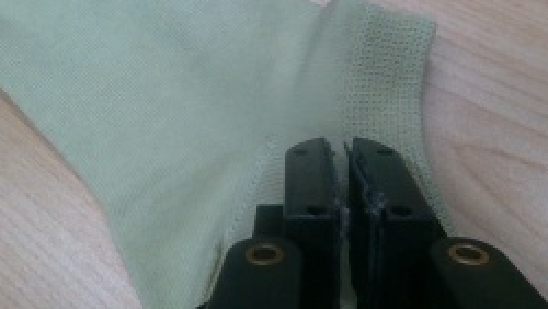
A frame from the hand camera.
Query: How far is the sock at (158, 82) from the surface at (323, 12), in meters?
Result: ~0.049 meters
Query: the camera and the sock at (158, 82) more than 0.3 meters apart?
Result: No
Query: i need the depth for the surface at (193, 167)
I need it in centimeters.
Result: ~10.1 centimeters
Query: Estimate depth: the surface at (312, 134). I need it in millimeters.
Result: ~99 millimeters
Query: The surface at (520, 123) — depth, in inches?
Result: ~4.4 inches
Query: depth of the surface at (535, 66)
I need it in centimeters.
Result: ~11.6 centimeters
